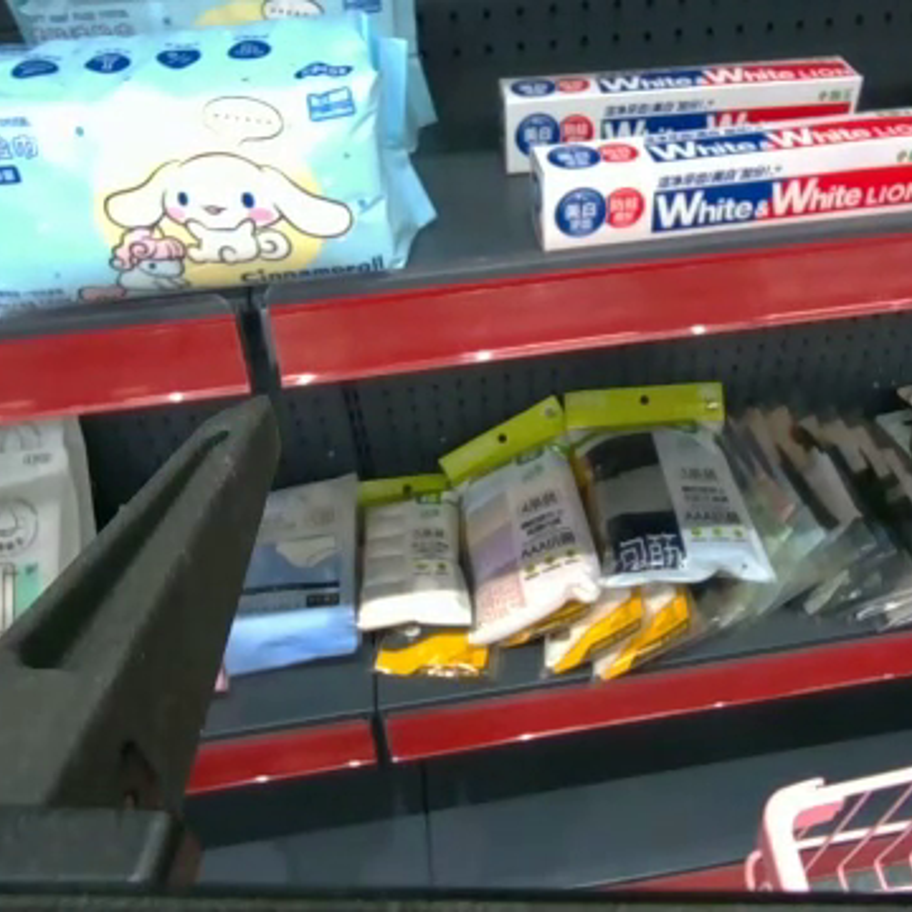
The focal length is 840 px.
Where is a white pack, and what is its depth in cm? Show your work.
Pixel: (589, 105)
Opposite edges: (505, 126), (854, 100)
Span in pixels = √((854 - 505)² + (126 - 100)²) = 350 px
Physical span ≈ 20.2 cm
Distance = focal length · physical span / span in pixels = 840 · 20.2 / 350 = 48.5 cm
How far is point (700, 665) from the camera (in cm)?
68.0
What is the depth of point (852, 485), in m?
0.78
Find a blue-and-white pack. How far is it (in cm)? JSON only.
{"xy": [150, 163], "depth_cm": 35.3}
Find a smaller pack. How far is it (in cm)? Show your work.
Pixel: (667, 507)
Opposite edges: (589, 507), (729, 472)
Span in pixels = √((729 - 589)² + (507 - 472)²) = 144 px
Physical span ≈ 12.8 cm
Distance = focal length · physical span / span in pixels = 840 · 12.8 / 144 = 74.7 cm
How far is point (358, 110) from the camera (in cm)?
35.7
